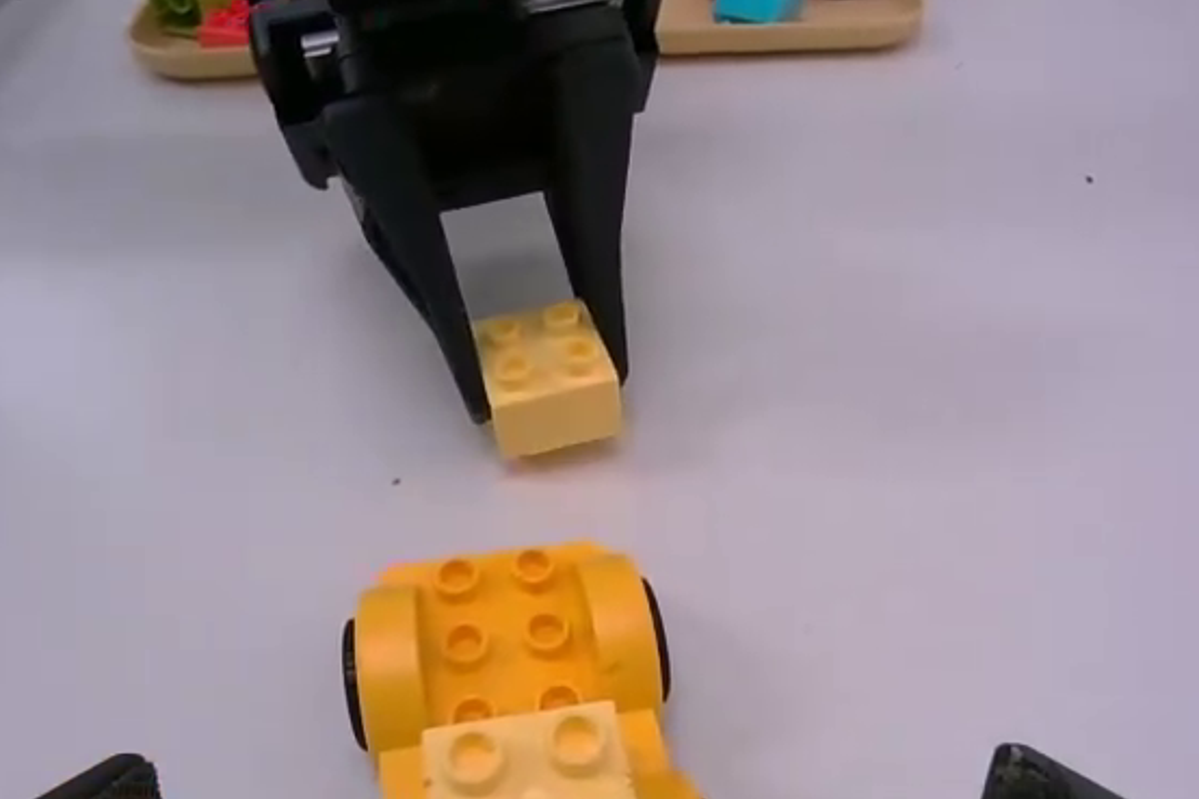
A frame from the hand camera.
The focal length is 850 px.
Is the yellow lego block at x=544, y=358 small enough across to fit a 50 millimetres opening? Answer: yes
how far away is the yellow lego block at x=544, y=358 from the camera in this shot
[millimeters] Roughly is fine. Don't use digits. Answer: two hundred fourteen millimetres
